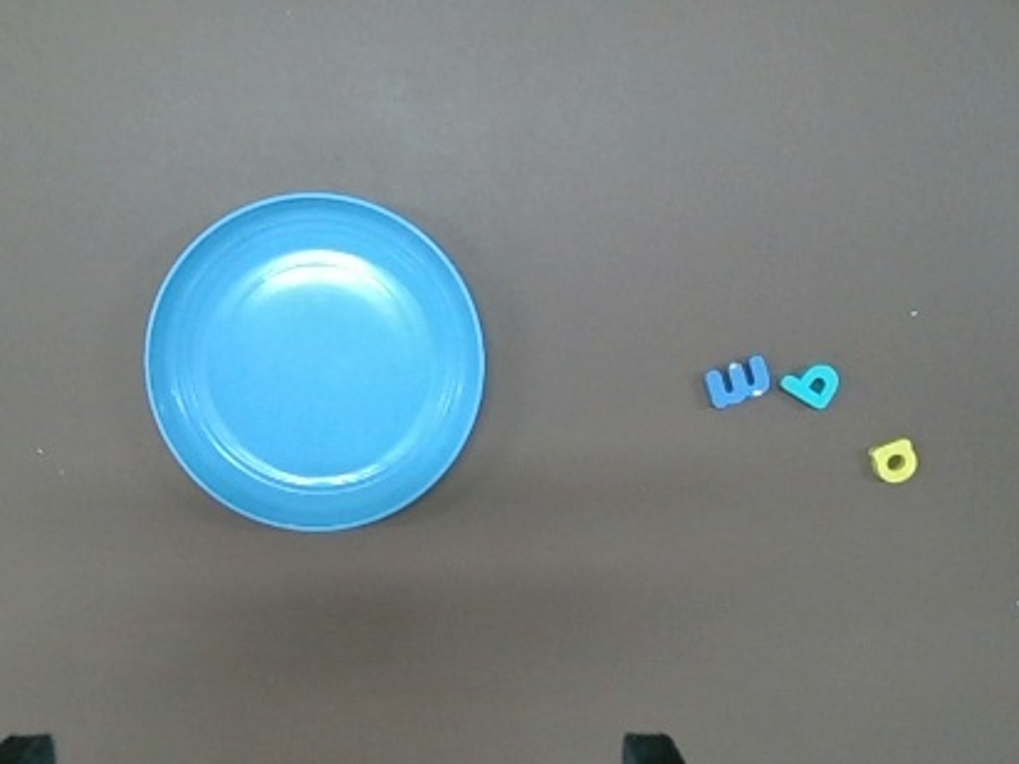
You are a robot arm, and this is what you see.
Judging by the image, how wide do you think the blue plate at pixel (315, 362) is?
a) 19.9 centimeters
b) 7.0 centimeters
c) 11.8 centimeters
a)

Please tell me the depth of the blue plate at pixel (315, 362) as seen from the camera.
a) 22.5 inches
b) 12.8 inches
a)

